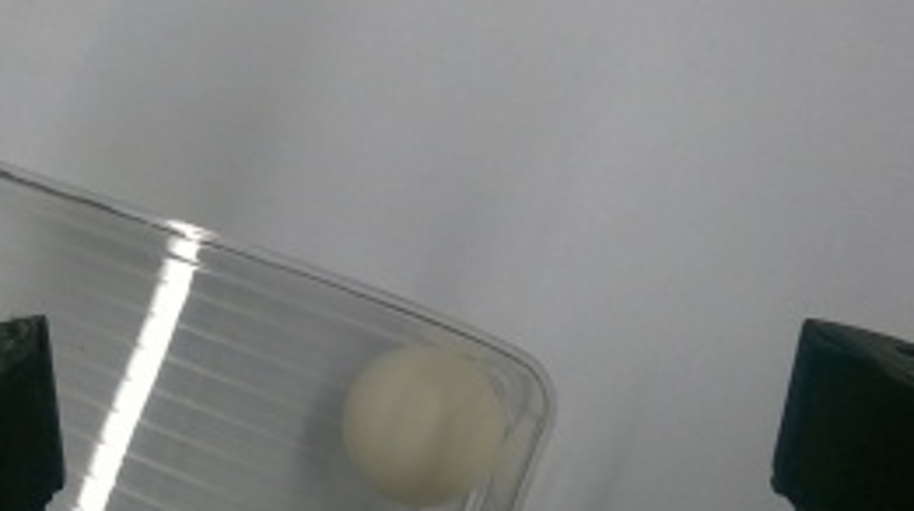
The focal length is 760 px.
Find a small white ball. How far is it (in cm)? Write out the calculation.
Location: (421, 418)
Edges: (344, 425), (506, 425)
Apparent size = 506 - 344 = 162 px
True size ~ 4.7 cm
Depth = focal length * true size / apparent size = 760 * 4.7 / 162 = 22.0 cm
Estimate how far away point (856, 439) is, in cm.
7.9
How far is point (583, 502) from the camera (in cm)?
21.5
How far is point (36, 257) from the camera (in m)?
0.24
